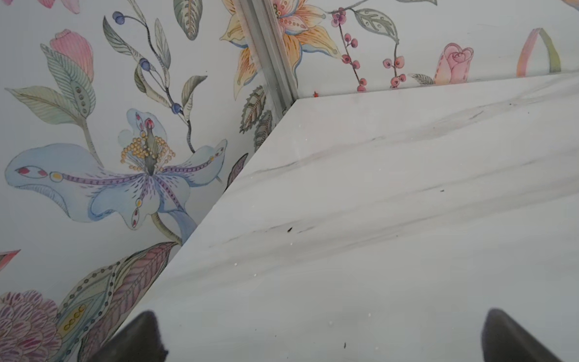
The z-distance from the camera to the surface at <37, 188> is 295 millimeters.
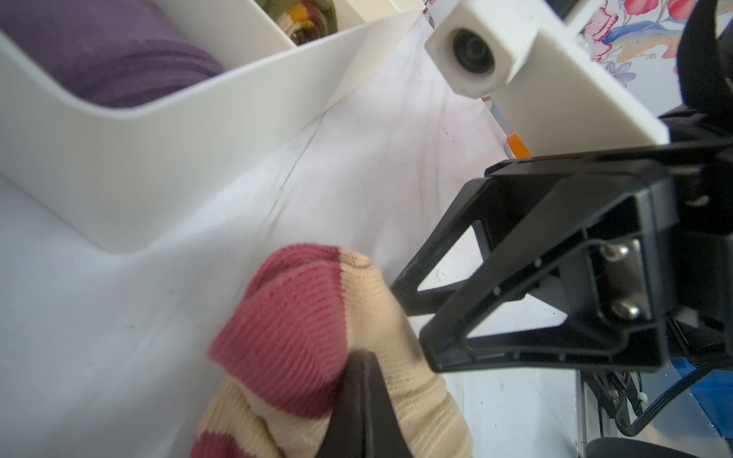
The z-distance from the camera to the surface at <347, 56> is 142 millimeters.
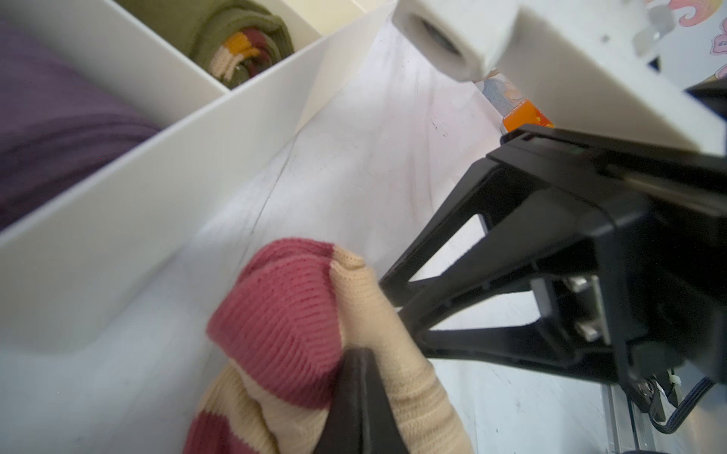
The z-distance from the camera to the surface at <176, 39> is 91 millimeters.
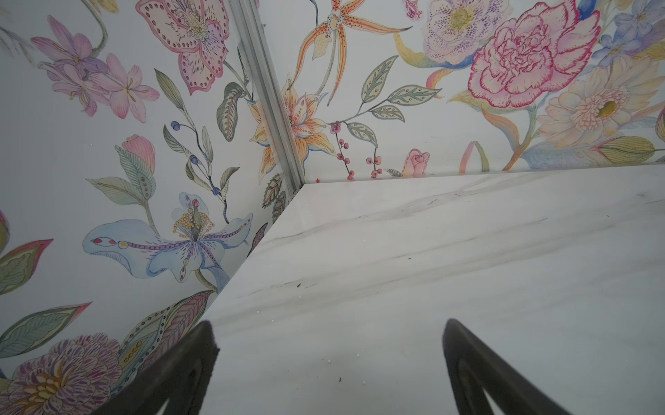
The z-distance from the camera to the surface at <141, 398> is 61 millimeters.
